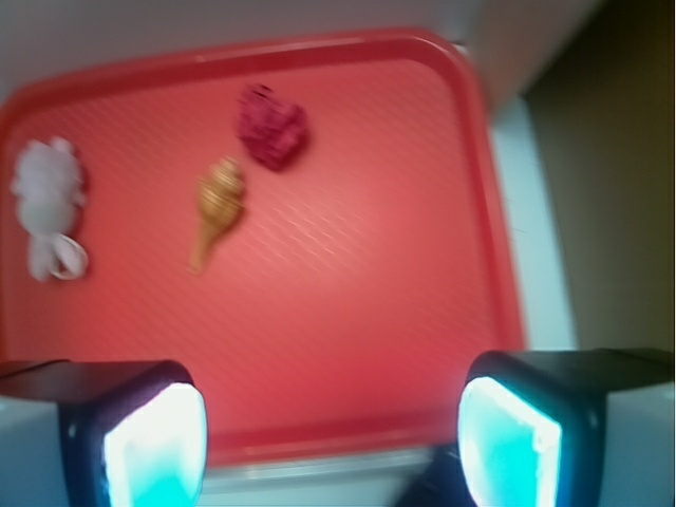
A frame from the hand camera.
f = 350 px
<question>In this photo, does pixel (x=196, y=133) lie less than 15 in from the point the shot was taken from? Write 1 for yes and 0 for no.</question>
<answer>1</answer>
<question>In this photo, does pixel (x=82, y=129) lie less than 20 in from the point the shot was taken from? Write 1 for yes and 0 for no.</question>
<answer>1</answer>
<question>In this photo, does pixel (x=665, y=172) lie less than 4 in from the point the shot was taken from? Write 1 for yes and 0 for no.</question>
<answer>0</answer>
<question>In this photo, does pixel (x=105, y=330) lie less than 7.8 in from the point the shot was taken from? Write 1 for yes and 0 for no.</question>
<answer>0</answer>
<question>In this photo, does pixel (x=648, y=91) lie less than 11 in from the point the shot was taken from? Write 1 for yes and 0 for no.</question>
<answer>1</answer>
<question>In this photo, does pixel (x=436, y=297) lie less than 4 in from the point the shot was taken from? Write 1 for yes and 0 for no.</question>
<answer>0</answer>
